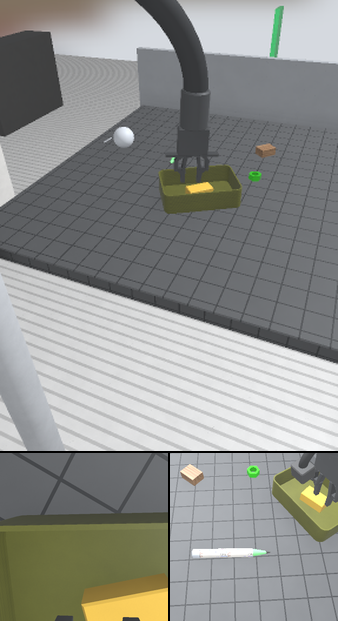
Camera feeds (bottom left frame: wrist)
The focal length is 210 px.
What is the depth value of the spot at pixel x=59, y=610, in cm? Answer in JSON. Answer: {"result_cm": 15.1}
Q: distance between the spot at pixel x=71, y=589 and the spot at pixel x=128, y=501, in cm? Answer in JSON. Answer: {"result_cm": 7.1}
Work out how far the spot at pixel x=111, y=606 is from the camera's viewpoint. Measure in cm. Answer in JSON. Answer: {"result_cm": 12.1}
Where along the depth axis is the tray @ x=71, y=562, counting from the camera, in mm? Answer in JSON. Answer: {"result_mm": 142}
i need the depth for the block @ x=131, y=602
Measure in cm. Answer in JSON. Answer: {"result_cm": 11.9}
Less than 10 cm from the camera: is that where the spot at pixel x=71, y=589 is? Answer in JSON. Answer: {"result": false}
